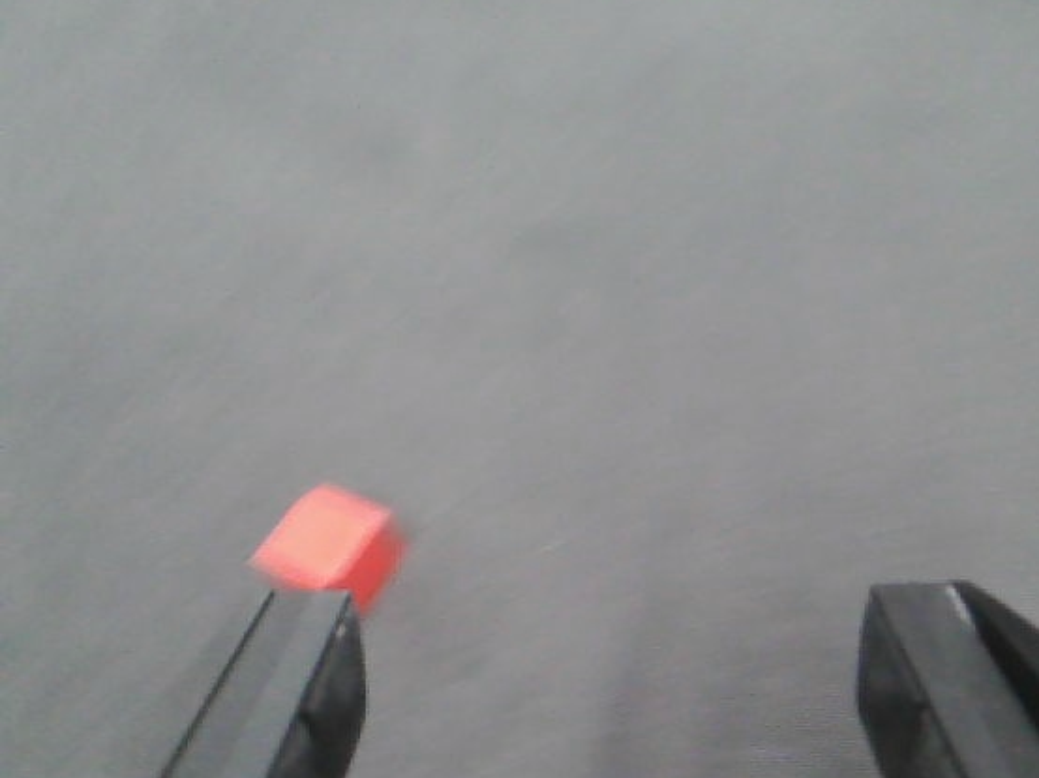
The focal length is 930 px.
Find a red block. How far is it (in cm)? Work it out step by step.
Position in the image: (334, 540)
Edge pixels: (281, 519), (390, 574)
Size in the image = √((390 − 281)² + (574 − 519)²) = 122 px
True size ≈ 5.1 cm
Depth = focal length × true size / size in the image = 930 × 5.1 / 122 = 38.9 cm
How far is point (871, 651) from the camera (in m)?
0.117
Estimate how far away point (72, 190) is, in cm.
58.6
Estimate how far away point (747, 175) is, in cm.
56.8
